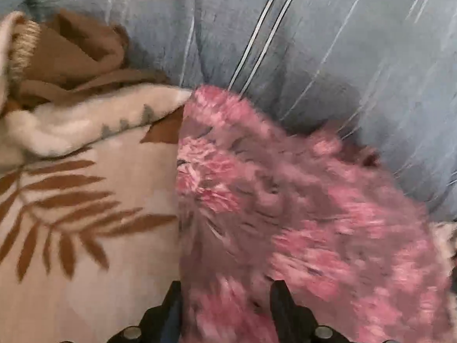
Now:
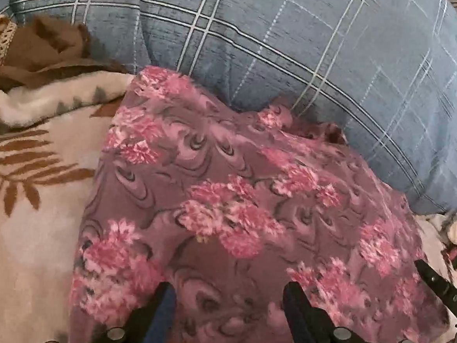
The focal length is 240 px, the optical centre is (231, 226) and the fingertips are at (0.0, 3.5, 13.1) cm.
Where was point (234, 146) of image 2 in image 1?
[305, 187]
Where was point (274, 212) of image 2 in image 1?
[340, 253]
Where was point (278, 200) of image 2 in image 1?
[342, 239]
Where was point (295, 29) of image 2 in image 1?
[351, 54]
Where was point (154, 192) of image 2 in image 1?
[243, 246]
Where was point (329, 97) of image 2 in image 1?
[374, 122]
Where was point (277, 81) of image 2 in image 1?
[329, 104]
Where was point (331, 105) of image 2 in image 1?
[374, 129]
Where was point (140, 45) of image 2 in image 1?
[193, 56]
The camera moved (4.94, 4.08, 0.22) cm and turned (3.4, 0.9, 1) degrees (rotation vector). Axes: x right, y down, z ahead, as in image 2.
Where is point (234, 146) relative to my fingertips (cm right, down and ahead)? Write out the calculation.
Same point in image 1: (305, 187)
Lens distortion: small
With the camera's turn undone = (305, 187) rotated by (-3.4, -0.9, -1) degrees = (300, 200)
Shift in x = 300 - 234 = 66 px
Pixels from centre = 300 - 231 = 69 px
Depth = (focal length * move right - pixels from centre * move ahead) / shift = (240 * 4.94 - 69 * 0.22) / 66 = (1185.6 - 15.18) / 66 = 1170.42 / 66 = 17.7 cm
Right of the camera ~ 0.2 cm
Down from the camera ~ -6.1 cm
Offset = (right, down, depth) - fingertips = (0.2, -6.1, 17.7) - (0.0, 3.5, 13.1) = (0.2, -9.6, 4.6) cm
Between the fingers? no
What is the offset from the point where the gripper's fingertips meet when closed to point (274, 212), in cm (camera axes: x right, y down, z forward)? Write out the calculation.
Same point in image 1: (340, 253)
Lens distortion: too large to triangulate
Depth by eye ~ 16.9 cm
Right of the camera = (x - centre x) * depth / focal length = (274 - 231) * 16.9 / 240 = 3.0 cm
Down from the camera = (y - centre y) * depth / focal length = (212 - 226) * 16.9 / 240 = -1.0 cm
Offset = (right, down, depth) - fingertips = (3.0, -1.0, 16.9) - (0.0, 3.5, 13.1) = (3.0, -4.5, 3.8) cm
Between the fingers? no
